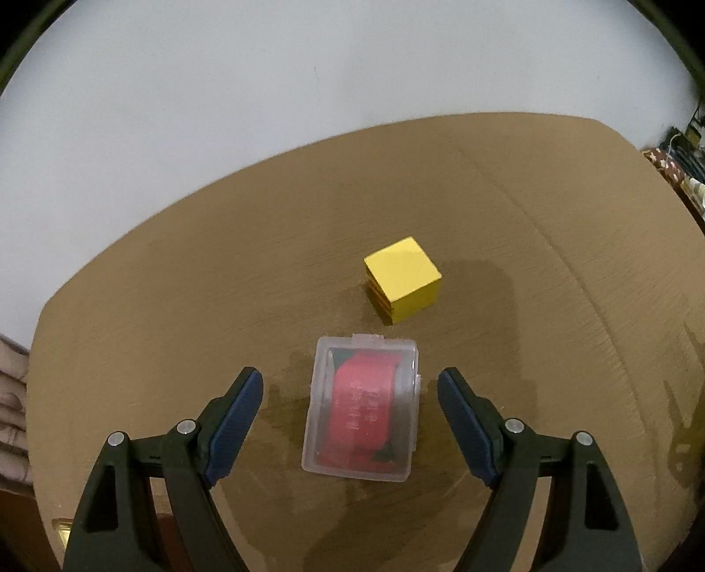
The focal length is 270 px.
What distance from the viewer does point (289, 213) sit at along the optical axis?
21.7cm

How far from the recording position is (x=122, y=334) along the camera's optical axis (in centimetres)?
18.5

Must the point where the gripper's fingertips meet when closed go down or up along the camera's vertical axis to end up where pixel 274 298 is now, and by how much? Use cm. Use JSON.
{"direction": "up", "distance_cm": 3.4}

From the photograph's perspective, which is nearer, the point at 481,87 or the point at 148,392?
the point at 148,392

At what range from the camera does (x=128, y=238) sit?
0.825 ft

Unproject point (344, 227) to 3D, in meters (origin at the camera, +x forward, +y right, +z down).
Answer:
(0.202, -0.007, -0.054)

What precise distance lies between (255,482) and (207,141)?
1.033ft

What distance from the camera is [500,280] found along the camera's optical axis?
0.17 m

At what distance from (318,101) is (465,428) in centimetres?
30.6

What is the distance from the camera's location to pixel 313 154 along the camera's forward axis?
25.8 cm

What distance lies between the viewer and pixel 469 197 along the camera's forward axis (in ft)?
0.67

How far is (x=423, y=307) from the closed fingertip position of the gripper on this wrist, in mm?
60

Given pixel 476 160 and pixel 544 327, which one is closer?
pixel 544 327

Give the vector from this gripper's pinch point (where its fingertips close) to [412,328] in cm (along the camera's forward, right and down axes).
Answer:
(2.8, 3.5, -1.7)

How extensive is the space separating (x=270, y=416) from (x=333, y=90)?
0.990 ft

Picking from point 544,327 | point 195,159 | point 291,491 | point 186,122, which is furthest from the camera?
point 195,159

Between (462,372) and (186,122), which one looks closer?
(462,372)

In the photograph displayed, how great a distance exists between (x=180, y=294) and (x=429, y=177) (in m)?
0.24

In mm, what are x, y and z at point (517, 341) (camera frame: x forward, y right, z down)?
(145, 101, 27)

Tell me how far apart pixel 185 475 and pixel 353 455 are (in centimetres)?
8.4

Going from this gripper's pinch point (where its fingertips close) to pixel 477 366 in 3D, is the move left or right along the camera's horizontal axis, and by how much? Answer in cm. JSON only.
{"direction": "right", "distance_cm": 7.2}

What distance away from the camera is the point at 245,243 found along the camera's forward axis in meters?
0.21

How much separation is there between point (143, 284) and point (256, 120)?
0.20 meters

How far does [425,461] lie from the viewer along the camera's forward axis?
0.12 m

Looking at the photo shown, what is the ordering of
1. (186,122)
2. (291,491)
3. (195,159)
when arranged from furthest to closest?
1. (195,159)
2. (186,122)
3. (291,491)

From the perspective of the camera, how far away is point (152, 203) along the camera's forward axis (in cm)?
25.7

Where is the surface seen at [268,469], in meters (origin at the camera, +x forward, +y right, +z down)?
(0.129, -0.050, 0.100)
